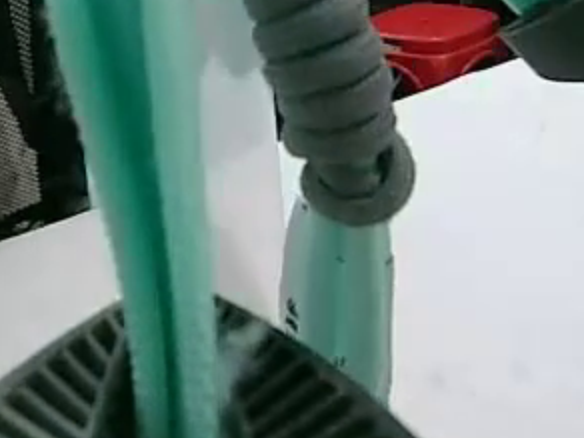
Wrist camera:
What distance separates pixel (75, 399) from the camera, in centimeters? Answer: Estimated at 10.6 cm.
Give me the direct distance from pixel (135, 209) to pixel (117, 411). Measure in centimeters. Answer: 2.4 cm or so.
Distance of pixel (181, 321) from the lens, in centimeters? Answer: Roughly 10.7 cm.
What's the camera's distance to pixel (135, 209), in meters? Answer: Close to 0.106 m.
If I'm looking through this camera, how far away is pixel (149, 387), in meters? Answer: The depth is 0.109 m.
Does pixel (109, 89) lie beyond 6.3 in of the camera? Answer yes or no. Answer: no
